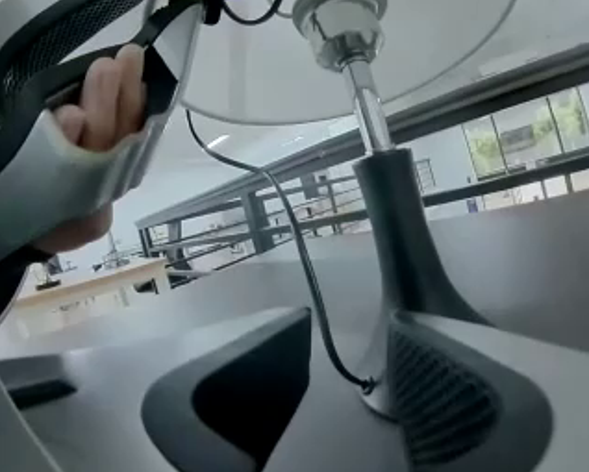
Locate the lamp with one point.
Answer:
[380,215]

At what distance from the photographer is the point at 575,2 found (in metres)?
2.323

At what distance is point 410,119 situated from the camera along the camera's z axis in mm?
589

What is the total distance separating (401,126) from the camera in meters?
0.613

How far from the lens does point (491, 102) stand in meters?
0.455

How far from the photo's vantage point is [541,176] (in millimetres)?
456
